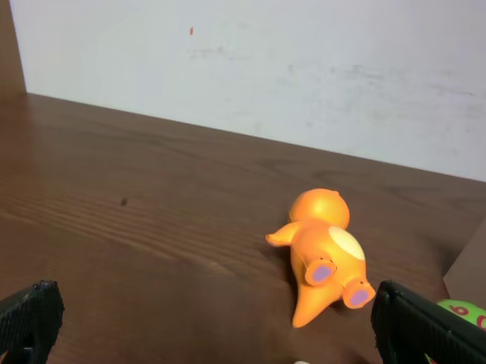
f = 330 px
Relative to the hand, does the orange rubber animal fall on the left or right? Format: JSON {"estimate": "right"}
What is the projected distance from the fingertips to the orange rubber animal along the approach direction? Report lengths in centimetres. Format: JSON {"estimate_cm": 14.4}
